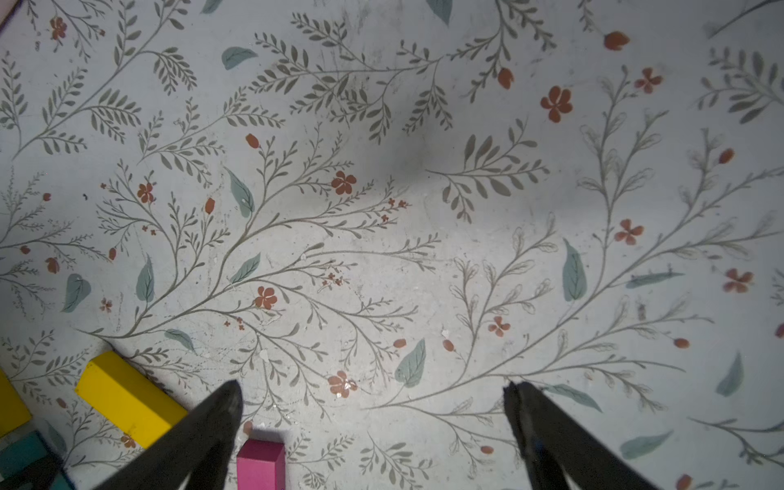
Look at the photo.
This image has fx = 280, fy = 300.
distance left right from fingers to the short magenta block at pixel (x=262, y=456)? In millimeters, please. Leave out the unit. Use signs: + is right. -81
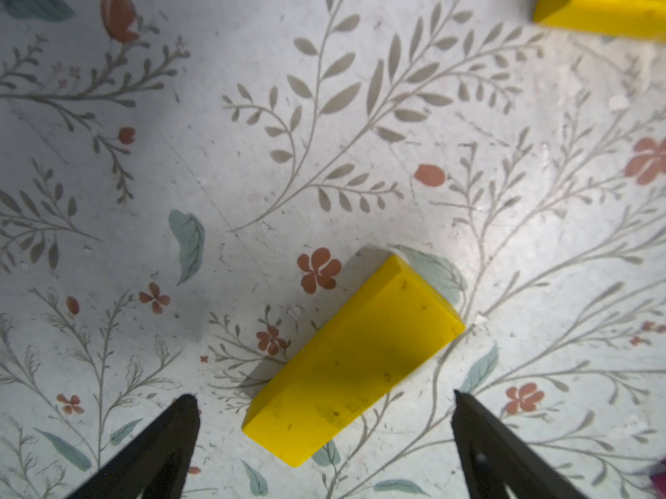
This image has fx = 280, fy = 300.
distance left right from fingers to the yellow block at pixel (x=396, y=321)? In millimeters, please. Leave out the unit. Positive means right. +23
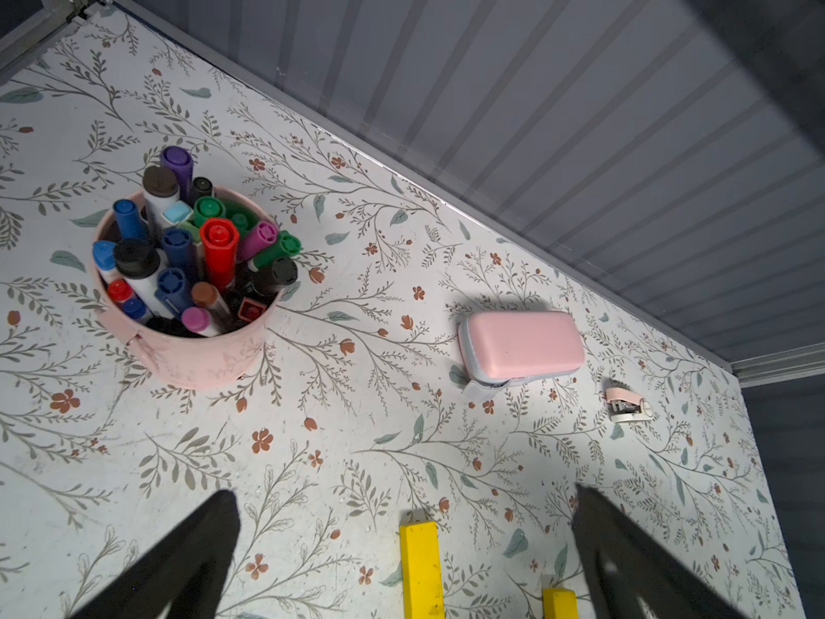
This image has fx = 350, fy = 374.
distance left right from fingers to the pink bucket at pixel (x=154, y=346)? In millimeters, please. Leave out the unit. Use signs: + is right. -130
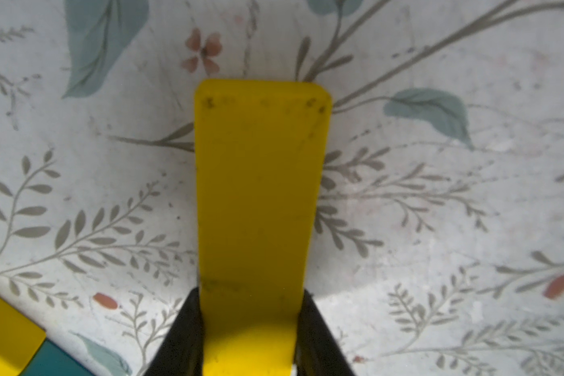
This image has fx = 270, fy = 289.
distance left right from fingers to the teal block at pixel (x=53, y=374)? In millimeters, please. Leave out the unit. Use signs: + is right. -78
